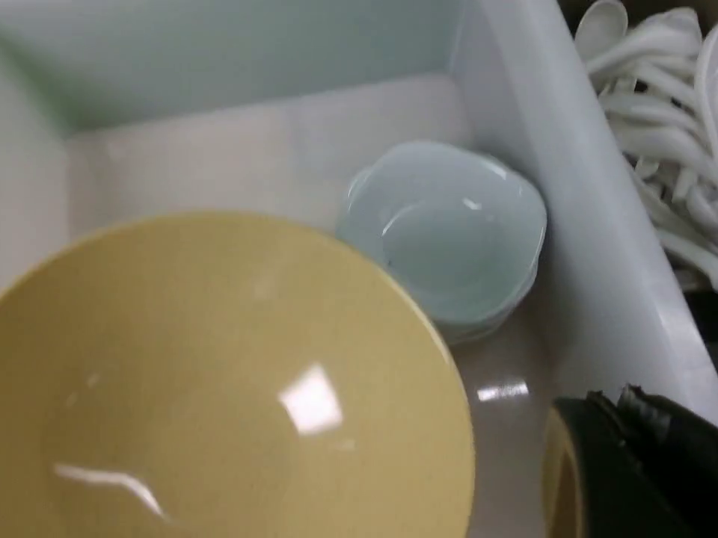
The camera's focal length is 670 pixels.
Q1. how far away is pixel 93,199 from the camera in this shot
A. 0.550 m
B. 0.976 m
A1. A

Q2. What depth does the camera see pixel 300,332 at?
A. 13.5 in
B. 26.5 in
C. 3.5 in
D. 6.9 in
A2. A

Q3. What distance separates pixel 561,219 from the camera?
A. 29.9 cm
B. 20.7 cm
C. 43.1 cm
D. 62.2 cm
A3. C

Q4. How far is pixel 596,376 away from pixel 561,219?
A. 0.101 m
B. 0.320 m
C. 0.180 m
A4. A

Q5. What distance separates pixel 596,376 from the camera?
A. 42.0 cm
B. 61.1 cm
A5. A

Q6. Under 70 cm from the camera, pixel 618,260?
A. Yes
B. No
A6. A

